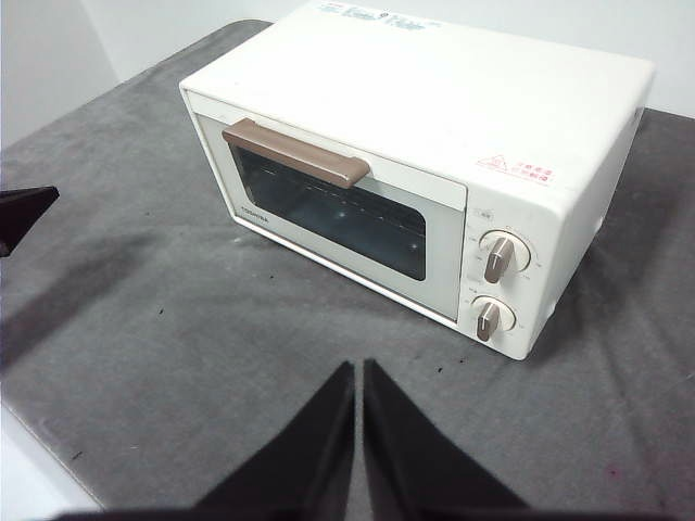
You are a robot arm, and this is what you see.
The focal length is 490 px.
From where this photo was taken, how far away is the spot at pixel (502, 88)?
39.0 centimetres
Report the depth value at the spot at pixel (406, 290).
46.7 centimetres
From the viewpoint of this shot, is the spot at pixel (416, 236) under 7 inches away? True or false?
false
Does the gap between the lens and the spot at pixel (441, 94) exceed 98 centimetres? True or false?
false
